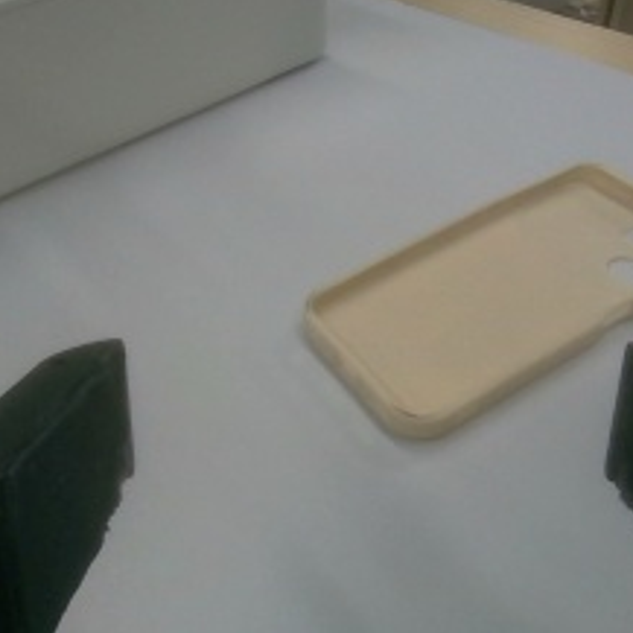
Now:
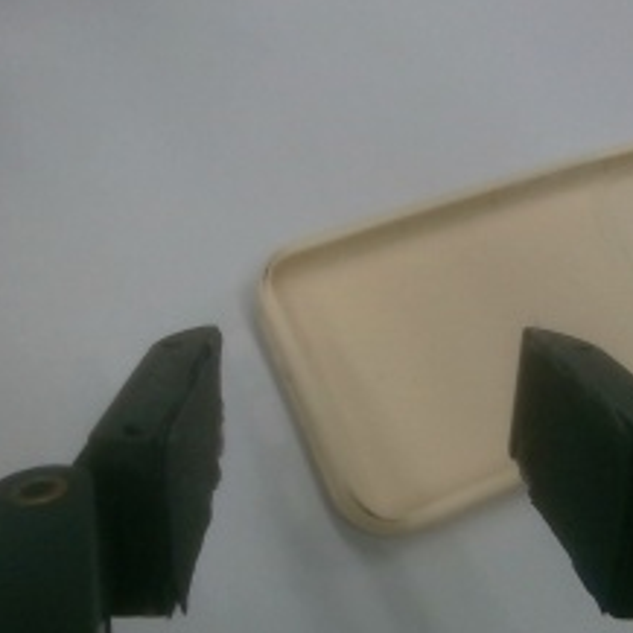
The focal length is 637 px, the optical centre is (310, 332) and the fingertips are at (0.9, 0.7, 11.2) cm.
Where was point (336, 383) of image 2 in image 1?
[372, 359]
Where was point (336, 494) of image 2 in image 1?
[387, 416]
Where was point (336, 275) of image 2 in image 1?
[357, 301]
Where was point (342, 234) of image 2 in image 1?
[353, 275]
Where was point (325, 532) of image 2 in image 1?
[388, 442]
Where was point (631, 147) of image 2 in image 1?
[532, 185]
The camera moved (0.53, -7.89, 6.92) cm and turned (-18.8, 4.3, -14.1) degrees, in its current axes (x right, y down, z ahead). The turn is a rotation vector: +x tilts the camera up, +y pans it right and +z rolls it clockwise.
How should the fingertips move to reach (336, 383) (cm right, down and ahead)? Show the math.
In image 1: (372, 359)
Lens distortion: small
With the camera's turn undone = (372, 359) rotated by (18.8, -4.3, 14.1) degrees = (343, 156)
Parallax in y = 156 - 383 = -227 px
Pixels from centre = 156 - 332 = -176 px
Depth = (focal length * move down - pixels from centre * move ahead) / parallax = (637 * (-7.89) - (-176) * 6.92) / (-227) = (-5025.93 - (-1217.92)) / (-227) = -3808.01 / (-227) = 16.8 cm
Right of the camera = (x - centre x) * depth / focal length = (336 - 310) * 16.8 / 637 = 0.7 cm
Down from the camera = (y - centre y) * depth / focal length = (383 - 332) * 16.8 / 637 = 1.3 cm
From the fingertips = (right, down, depth) - fingertips = (0.7, 1.3, 16.8) - (0.9, 0.7, 11.2) = (-0.2, 0.6, 5.6) cm
If I closed now, would that point be between the fingertips? no
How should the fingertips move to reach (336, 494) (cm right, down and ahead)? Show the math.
In image 1: (387, 416)
Lens distortion: small
With the camera's turn undone = (387, 416) rotated by (18.8, -4.3, 14.1) degrees = (342, 218)
Parallax in y = 218 - 494 = -276 px
Pixels from centre = 218 - 332 = -114 px
Depth = (focal length * move down - pixels from centre * move ahead) / parallax = (637 * (-7.89) - (-114) * 6.92) / (-276) = (-5025.93 - (-788.88)) / (-276) = -4237.05 / (-276) = 15.4 cm
Right of the camera = (x - centre x) * depth / focal length = (336 - 310) * 15.4 / 637 = 0.6 cm
Down from the camera = (y - centre y) * depth / focal length = (494 - 332) * 15.4 / 637 = 3.9 cm
From the fingertips = (right, down, depth) - fingertips = (0.6, 3.9, 15.4) - (0.9, 0.7, 11.2) = (-0.3, 3.2, 4.2) cm
If I closed now, would that point be between the fingertips? no
